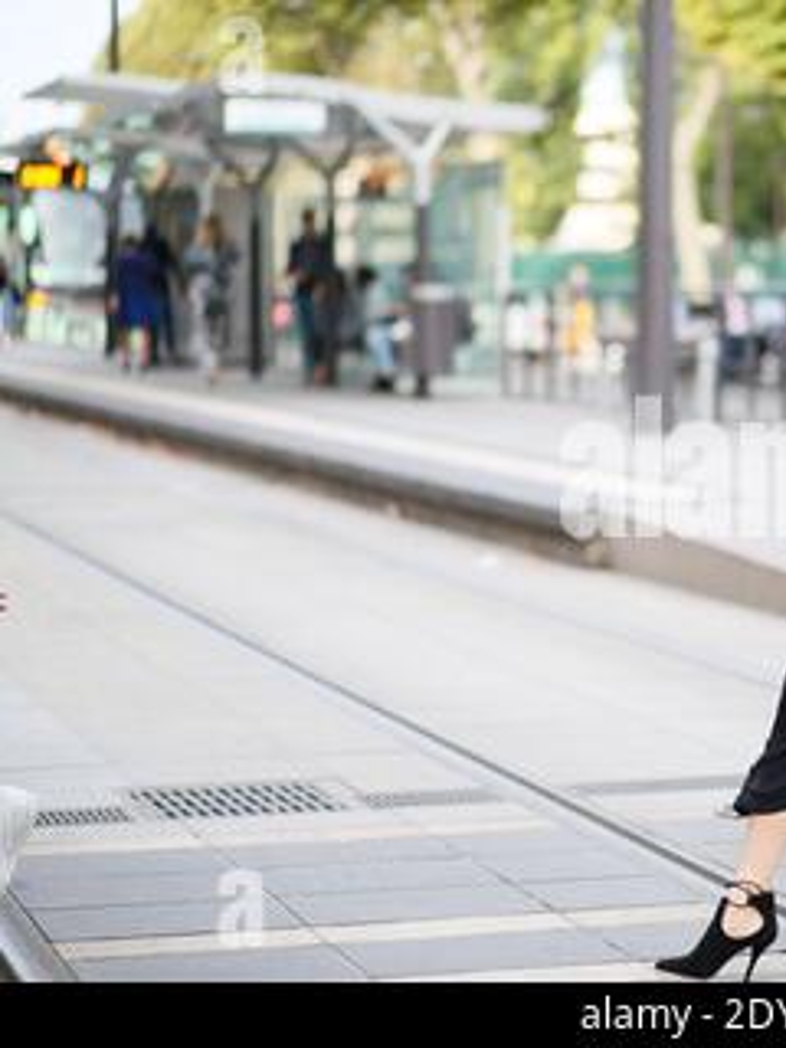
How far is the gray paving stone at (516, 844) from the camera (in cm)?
1054.6
